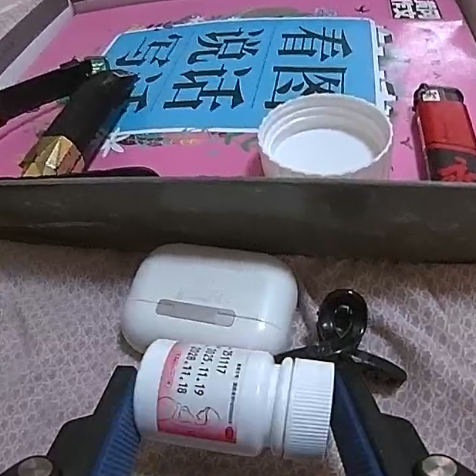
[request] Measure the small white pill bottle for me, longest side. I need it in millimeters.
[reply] 47
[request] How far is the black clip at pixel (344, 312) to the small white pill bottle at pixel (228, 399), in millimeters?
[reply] 57
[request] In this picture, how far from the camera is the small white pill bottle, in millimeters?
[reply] 104
